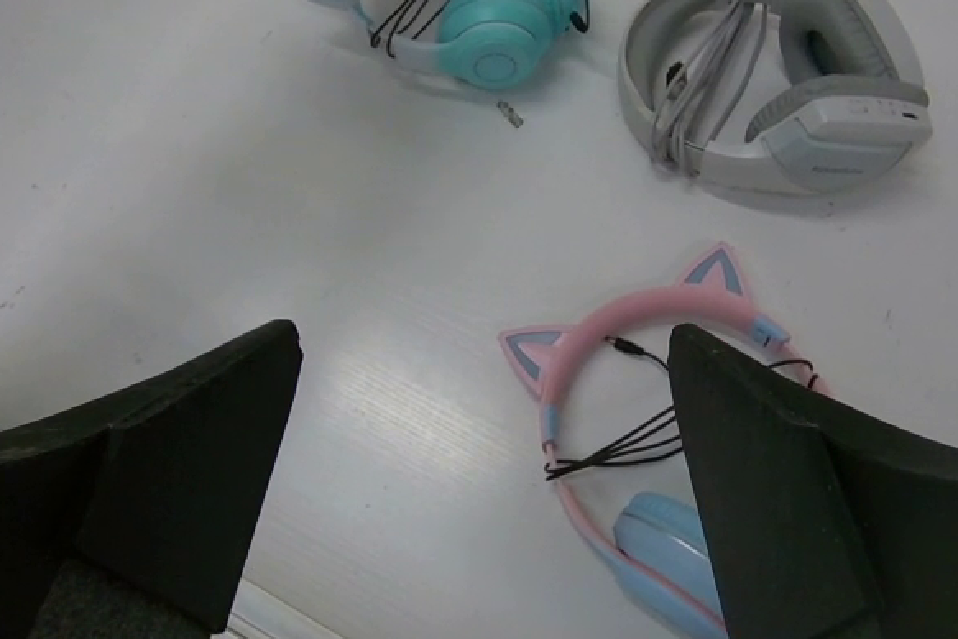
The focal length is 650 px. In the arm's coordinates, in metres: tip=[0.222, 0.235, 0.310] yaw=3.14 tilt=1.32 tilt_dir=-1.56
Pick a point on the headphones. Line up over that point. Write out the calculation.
Headphones: at (483, 5)
Spot straight below the gripper: (533, 481)
Error right in the picture ≈ -0.029 m
Error up in the picture ≈ 0.331 m
Picture right, in the arm's axes = (cos(yaw), sin(yaw)) = (cos(3.14), sin(3.14)) = (-1.000, 0.002)
Picture up, in the arm's axes = (-sin(yaw), cos(yaw)) = (-0.002, -1.000)
Move = error right · picture right + error up · picture up = -0.029 · (-1.000, 0.002) + 0.331 · (-0.002, -1.000) = (0.028, -0.331) m
New position = tip + move = (0.222, 0.235) + (0.028, -0.331) = (0.250, -0.096) m
Distance to move = √(0.028² + (-0.331)²) = 0.332 m
Lined up before moving (within 0.02 m)? 0.332 ≥ 0.02, so no
